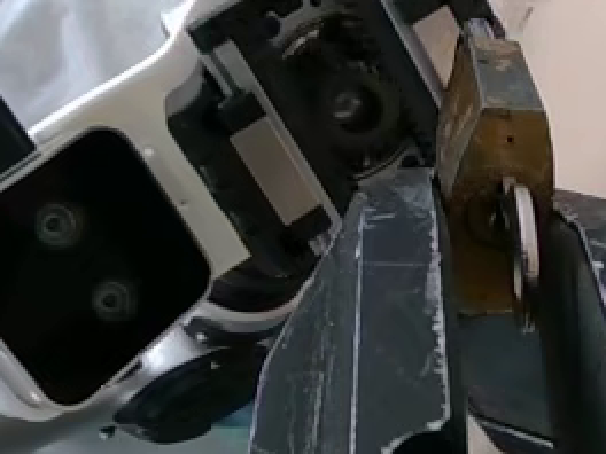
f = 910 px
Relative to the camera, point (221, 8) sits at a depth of 15.4 cm.
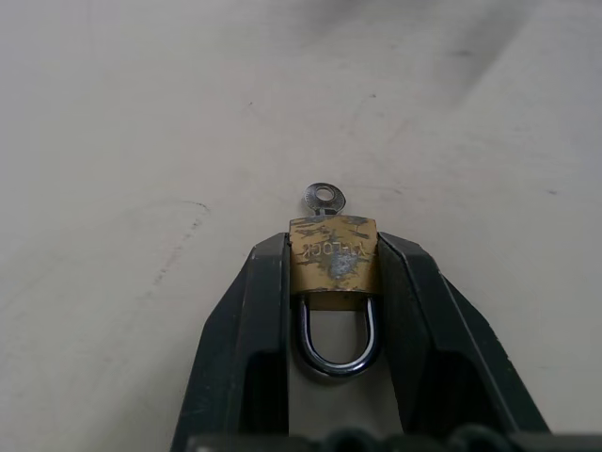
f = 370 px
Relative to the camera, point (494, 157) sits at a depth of 12.9 cm.
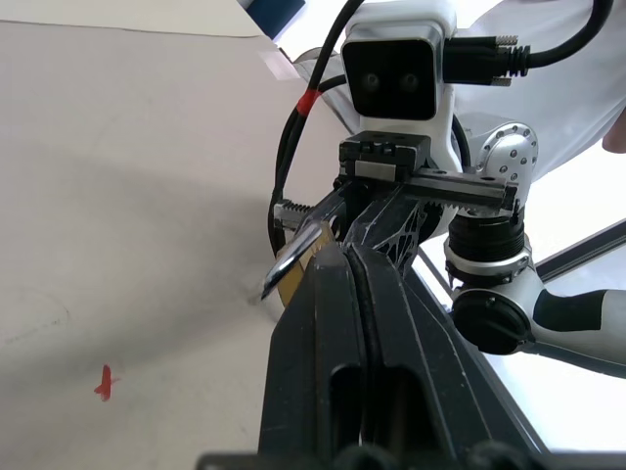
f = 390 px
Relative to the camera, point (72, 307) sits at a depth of 17.9 cm.
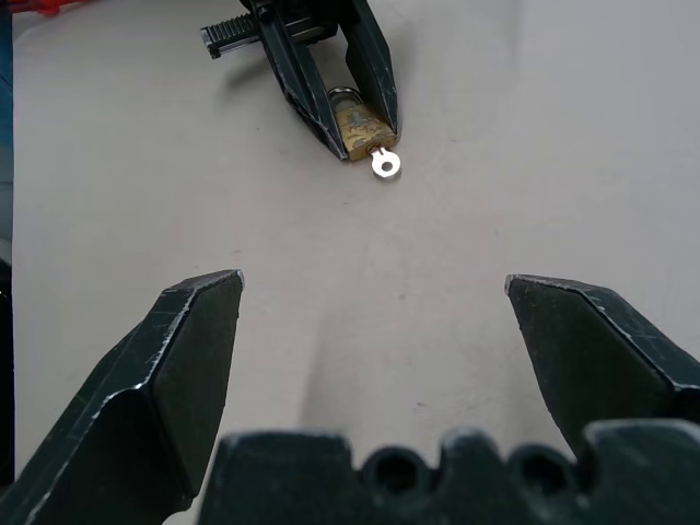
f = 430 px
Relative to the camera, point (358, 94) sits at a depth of 20.9 cm.
